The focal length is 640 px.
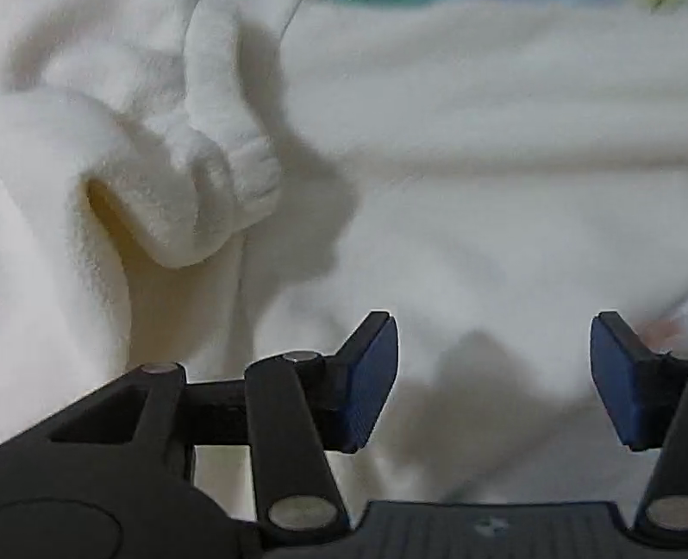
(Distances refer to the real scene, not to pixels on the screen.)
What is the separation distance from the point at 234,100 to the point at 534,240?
128 millimetres

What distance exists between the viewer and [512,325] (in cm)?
23.2

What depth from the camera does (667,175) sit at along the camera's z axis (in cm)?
26.3

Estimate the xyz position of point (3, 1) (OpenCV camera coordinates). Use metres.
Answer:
(-0.172, -0.122, 0.259)

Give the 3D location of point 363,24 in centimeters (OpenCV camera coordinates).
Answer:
(0.6, -11.2, 27.1)

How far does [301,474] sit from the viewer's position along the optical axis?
0.247ft

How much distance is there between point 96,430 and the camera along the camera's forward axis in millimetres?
91

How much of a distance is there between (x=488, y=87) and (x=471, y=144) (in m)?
0.034

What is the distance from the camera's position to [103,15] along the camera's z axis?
0.837 ft

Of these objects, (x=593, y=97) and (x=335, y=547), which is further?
(x=593, y=97)

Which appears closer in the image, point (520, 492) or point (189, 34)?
point (520, 492)

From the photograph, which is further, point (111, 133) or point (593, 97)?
point (593, 97)

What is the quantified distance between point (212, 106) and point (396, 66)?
8.4cm

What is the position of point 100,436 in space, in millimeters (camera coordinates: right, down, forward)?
(-37, 24, 91)

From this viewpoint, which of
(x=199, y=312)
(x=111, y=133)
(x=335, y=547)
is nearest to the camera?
(x=335, y=547)

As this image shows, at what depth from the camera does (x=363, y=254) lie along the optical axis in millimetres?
239

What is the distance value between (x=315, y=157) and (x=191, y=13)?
9.0 centimetres

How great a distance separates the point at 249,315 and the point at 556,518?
176 millimetres

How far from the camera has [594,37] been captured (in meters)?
0.285

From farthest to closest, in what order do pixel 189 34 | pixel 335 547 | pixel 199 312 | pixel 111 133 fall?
pixel 189 34, pixel 199 312, pixel 111 133, pixel 335 547

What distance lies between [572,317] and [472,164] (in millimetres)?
73

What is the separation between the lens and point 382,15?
10.82 inches

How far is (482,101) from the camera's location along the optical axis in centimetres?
26.1
